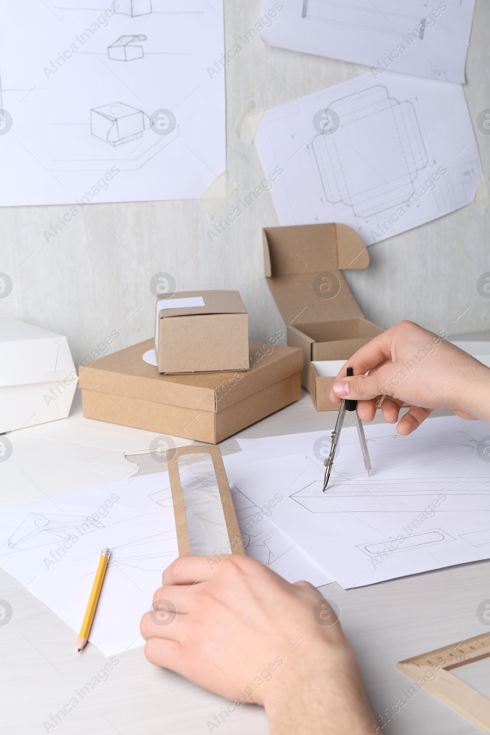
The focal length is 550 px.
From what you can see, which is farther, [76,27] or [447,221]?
[447,221]

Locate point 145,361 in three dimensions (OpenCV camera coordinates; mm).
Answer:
(-182, -11, 1014)

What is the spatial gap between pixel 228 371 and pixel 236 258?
17.2 inches

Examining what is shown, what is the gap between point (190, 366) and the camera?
0.95 m

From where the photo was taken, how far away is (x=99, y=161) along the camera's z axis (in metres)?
1.14

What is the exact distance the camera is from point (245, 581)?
0.48m

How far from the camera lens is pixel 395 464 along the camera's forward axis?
0.81m

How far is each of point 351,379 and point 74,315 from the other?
68cm

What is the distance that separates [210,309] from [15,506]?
44 centimetres

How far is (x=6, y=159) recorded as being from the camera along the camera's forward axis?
1065mm

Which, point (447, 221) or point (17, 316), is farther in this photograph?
point (447, 221)

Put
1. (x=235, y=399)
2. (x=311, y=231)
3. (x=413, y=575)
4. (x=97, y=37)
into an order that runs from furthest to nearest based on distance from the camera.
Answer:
(x=311, y=231), (x=97, y=37), (x=235, y=399), (x=413, y=575)

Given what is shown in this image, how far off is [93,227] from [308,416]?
0.60 meters

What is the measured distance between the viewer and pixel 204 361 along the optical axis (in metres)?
0.95

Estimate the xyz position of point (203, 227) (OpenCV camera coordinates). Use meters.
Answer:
(-0.09, -0.32, 1.26)

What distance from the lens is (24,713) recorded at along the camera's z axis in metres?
0.42

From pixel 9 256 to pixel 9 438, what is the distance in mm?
396

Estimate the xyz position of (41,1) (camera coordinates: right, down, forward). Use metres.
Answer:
(-0.38, -0.69, 1.04)

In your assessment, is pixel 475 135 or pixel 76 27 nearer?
pixel 76 27

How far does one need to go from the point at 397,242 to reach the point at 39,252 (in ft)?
2.92

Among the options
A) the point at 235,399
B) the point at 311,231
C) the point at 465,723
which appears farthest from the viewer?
the point at 311,231

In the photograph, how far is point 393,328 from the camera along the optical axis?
81 cm

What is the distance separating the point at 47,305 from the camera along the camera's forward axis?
1.17 meters
